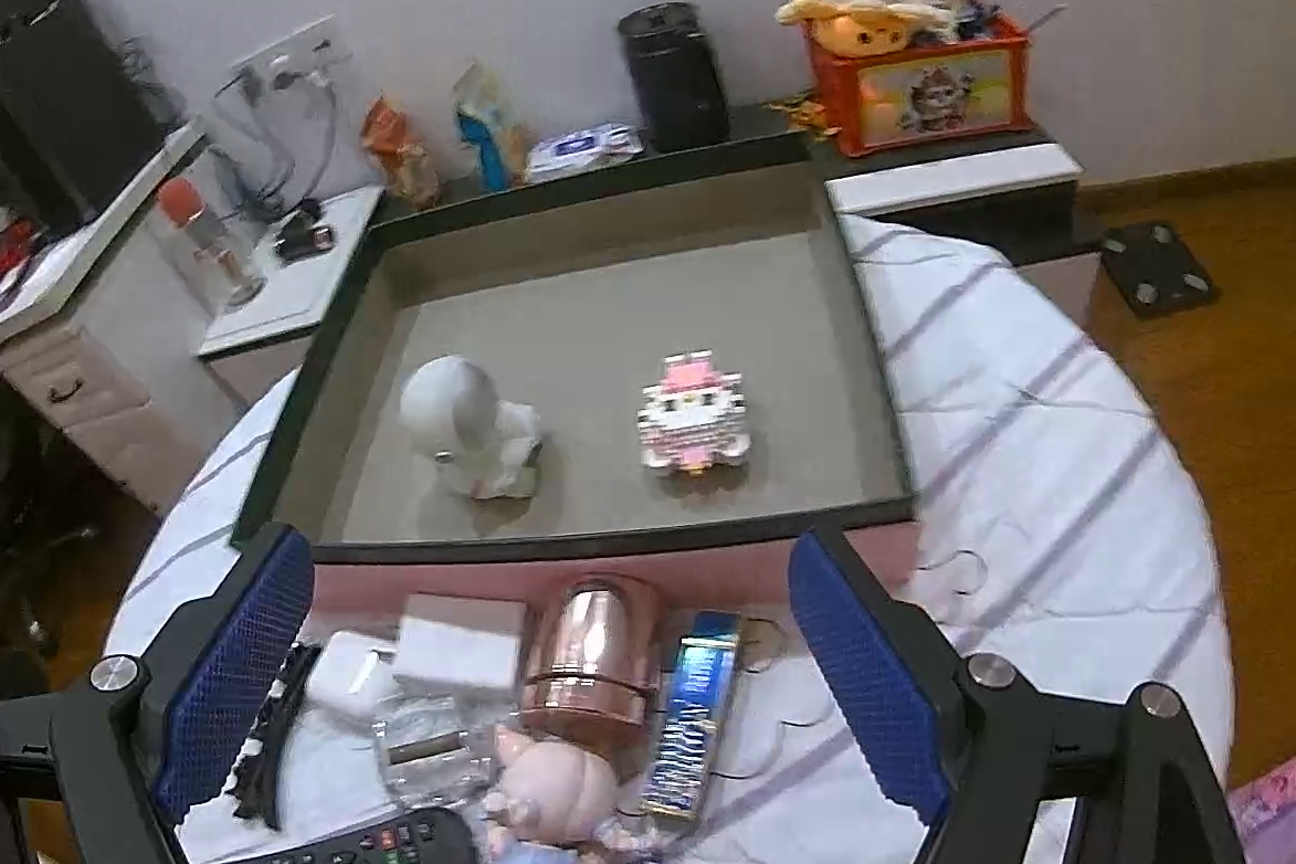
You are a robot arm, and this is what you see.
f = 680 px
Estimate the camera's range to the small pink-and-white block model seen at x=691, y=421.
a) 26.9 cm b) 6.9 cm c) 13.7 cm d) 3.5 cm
a)
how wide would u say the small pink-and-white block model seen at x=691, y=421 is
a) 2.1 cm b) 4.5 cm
b)
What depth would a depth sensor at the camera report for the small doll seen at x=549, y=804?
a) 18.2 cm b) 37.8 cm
a)
